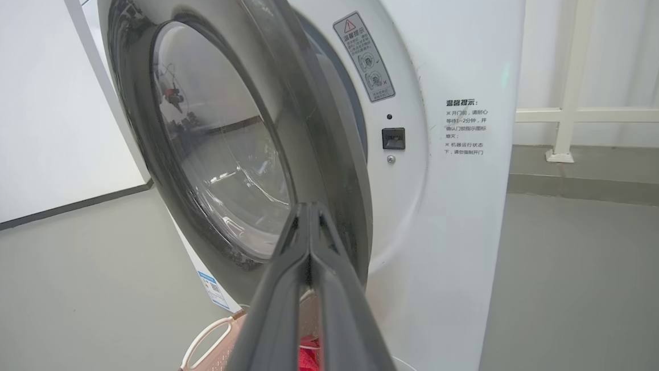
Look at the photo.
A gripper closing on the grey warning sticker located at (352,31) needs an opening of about 2.4 centimetres.
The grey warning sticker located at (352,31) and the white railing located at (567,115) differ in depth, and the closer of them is the grey warning sticker.
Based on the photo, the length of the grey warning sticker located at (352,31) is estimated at 8.2 centimetres.
